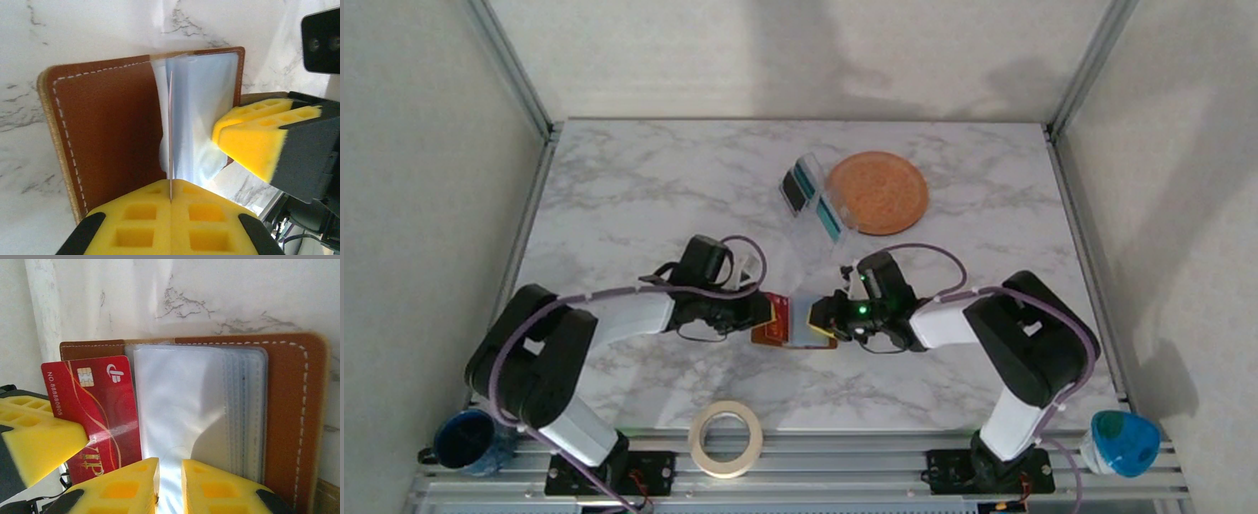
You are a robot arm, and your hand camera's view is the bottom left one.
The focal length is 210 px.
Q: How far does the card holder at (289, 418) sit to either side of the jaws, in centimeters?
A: 3 cm to the right or so.
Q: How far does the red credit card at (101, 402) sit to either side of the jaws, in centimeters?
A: 4 cm to the left or so.
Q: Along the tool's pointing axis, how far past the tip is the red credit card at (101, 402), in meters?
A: Around 0.04 m to go.
